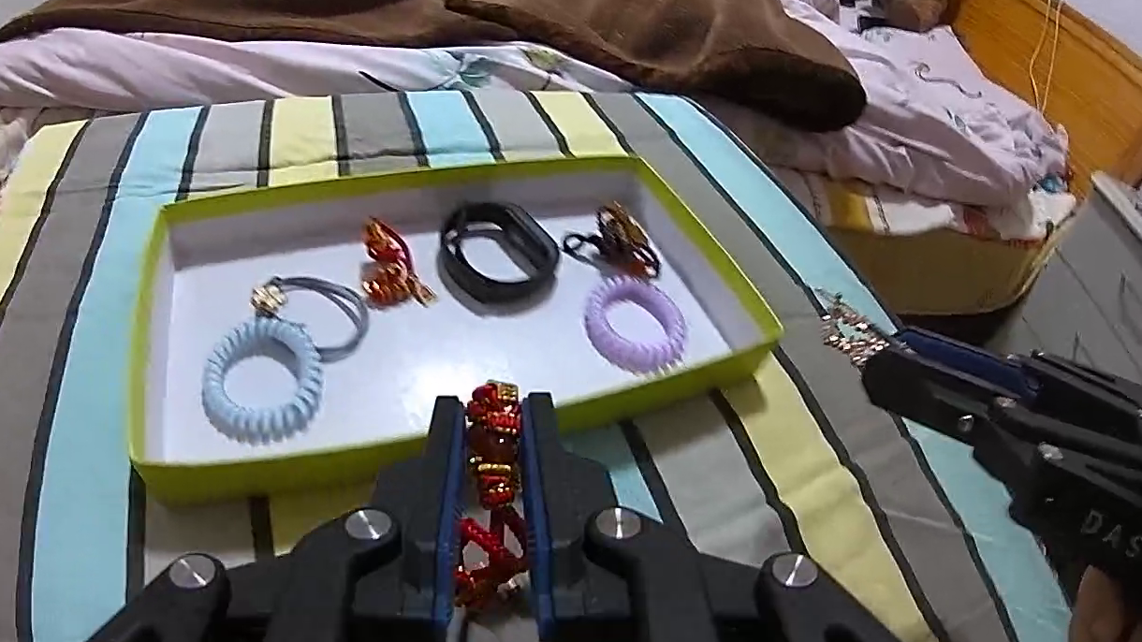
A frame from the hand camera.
* **the smooth black wristband seen at x=526, y=241 aperture needed:** 2.3in
* **the striped cloth seen at x=823, y=487 depth value:** 8.6in
